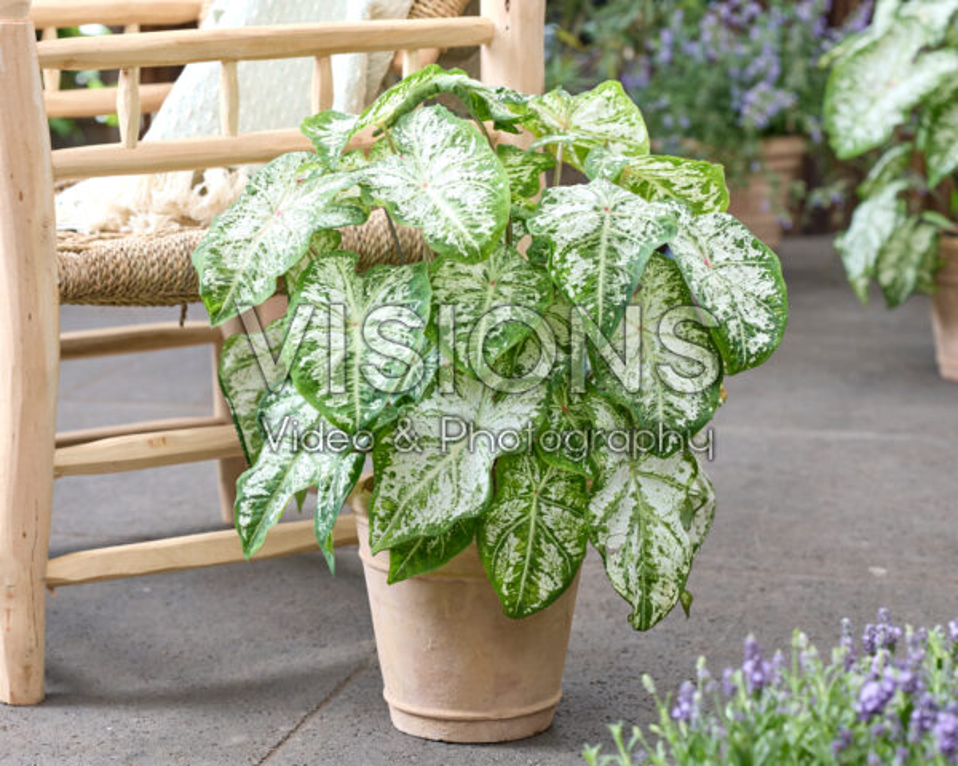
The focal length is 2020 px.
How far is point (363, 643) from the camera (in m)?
2.096
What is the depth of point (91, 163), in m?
1.876
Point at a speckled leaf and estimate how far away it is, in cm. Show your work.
Pixel: (665, 361)
Edge pixels: (658, 254), (669, 454)
Size in pixels = sqrt((669 - 658)^2 + (454 - 254)^2) = 200 px
Real size: about 16.9 cm
Depth = focal length * real size / size in pixels = 2020 * 16.9 / 200 = 170.7 cm
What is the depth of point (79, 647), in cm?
209.8
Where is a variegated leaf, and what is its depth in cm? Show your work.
Pixel: (407, 101)
Edge pixels: (302, 130), (521, 94)
Size in pixels = sqrt((521 - 302)^2 + (130 - 94)^2) = 222 px
Real size: about 19.1 cm
Depth = focal length * real size / size in pixels = 2020 * 19.1 / 222 = 173.8 cm
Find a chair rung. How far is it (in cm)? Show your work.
Pixel: (187, 552)
Edge pixels: (47, 572), (353, 530)
Size in pixels = sqrt((353 - 47)^2 + (572 - 530)^2) = 309 px
Real size: about 30.1 cm
Depth = focal length * real size / size in pixels = 2020 * 30.1 / 309 = 196.8 cm
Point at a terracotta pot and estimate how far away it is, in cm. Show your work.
Pixel: (463, 651)
Edge pixels: (352, 505), (546, 725)
Size in pixels = sqrt((546 - 352)^2 + (725 - 505)^2) = 293 px
Real size: about 26.2 cm
Depth = focal length * real size / size in pixels = 2020 * 26.2 / 293 = 180.6 cm
